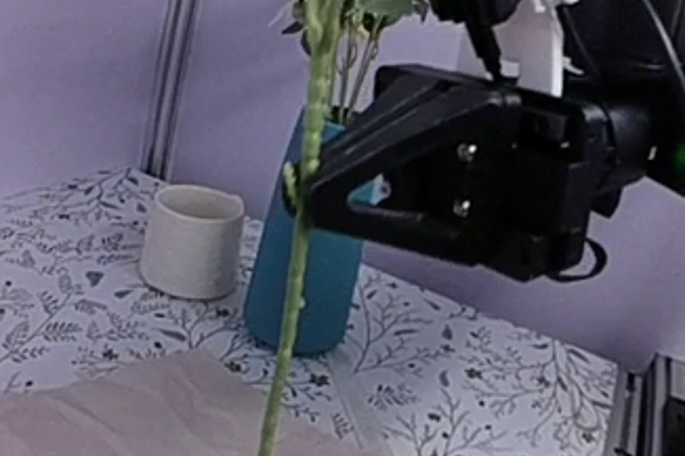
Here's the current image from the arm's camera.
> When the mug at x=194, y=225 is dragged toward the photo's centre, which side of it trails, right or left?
left
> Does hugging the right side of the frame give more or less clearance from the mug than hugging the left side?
more
